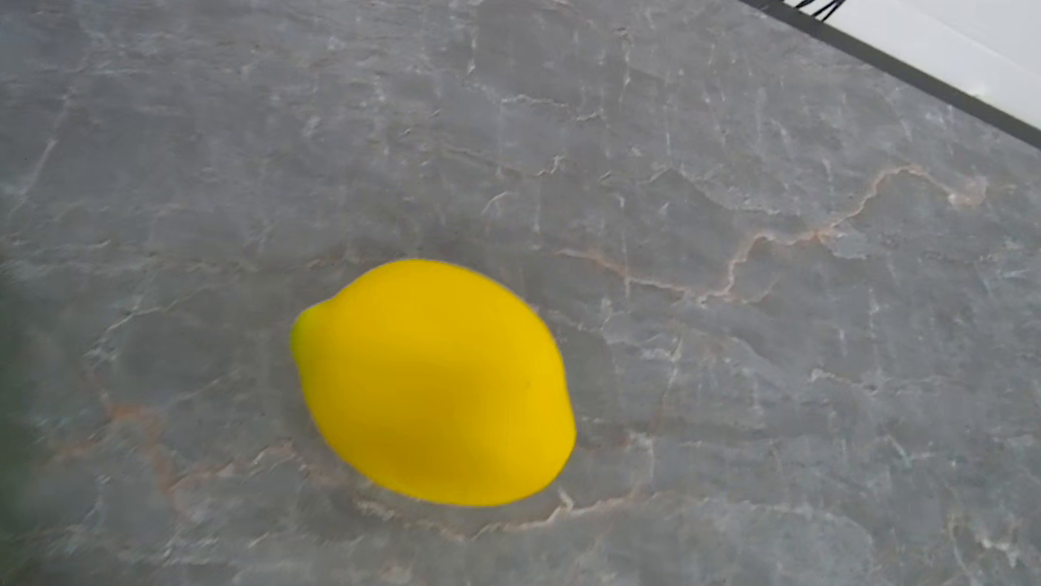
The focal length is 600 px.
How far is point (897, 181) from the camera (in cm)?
31.2
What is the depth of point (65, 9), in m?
0.228
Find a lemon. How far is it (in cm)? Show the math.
Position in the image: (426, 356)
Edges: (400, 261), (469, 505)
Size in pixels = √((469 - 400)² + (505 - 261)²) = 254 px
Actual size ≈ 7.0 cm
Distance from the camera = focal length · actual size / size in pixels = 600 · 7.0 / 254 = 16.5 cm
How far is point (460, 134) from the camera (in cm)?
25.5
